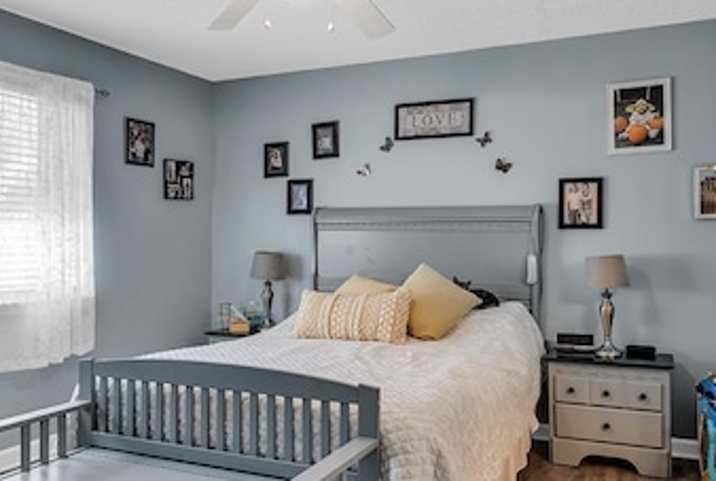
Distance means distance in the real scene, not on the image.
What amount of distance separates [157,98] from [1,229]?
61.3 inches

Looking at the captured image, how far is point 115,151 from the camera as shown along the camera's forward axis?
442cm

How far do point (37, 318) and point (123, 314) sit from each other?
29.2 inches

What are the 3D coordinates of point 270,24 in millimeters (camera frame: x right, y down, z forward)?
(-512, -1269, 3838)

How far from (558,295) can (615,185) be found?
0.77 meters

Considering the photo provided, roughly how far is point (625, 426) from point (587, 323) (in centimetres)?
68

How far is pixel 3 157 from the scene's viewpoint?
3662 millimetres

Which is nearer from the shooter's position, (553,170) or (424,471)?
(424,471)

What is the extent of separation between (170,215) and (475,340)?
2.59m

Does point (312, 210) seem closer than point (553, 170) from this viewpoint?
No

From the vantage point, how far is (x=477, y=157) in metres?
4.38

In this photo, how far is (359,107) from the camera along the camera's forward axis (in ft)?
15.7

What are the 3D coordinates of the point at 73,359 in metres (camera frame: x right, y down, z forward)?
(-1.74, 0.72, 4.14)

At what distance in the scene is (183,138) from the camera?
16.5ft

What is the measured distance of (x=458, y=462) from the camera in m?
2.28

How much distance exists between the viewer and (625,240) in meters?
3.98

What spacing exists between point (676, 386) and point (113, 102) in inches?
156

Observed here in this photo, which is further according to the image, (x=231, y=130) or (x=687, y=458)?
(x=231, y=130)

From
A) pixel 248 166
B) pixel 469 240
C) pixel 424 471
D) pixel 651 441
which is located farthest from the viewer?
pixel 248 166

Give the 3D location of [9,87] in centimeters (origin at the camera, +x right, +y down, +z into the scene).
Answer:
(-192, -84, 367)

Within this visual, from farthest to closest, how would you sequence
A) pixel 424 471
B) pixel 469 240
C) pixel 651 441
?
pixel 469 240 > pixel 651 441 > pixel 424 471

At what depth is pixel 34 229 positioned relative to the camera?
3825mm

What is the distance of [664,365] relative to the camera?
3.54 metres
